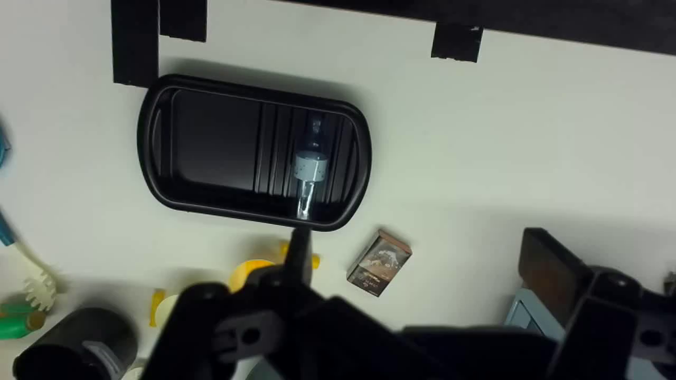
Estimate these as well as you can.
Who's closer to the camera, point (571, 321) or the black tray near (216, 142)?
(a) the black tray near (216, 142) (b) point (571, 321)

(b)

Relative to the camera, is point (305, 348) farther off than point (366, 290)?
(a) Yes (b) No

(b)

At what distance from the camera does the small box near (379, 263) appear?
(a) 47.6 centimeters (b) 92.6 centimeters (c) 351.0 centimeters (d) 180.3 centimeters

(a)

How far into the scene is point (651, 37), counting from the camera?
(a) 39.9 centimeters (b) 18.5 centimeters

(a)

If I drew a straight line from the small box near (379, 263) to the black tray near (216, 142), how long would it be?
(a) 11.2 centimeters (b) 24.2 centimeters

(b)

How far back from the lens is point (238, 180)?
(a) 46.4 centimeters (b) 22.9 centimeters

(a)

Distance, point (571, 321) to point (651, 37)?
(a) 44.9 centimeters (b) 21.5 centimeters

(a)

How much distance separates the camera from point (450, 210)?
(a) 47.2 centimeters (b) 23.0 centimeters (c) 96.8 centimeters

(a)

